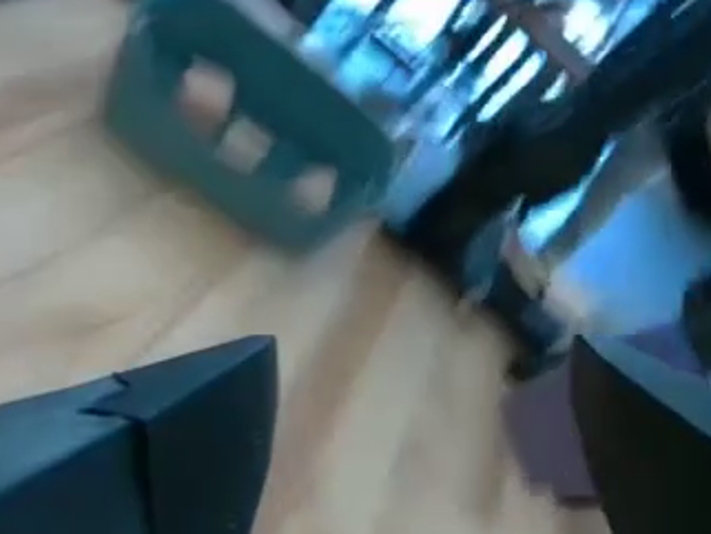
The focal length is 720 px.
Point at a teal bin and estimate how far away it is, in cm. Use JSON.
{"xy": [191, 27], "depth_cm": 53.2}
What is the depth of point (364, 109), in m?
0.559
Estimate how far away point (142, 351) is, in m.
0.380
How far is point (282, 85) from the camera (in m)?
0.556
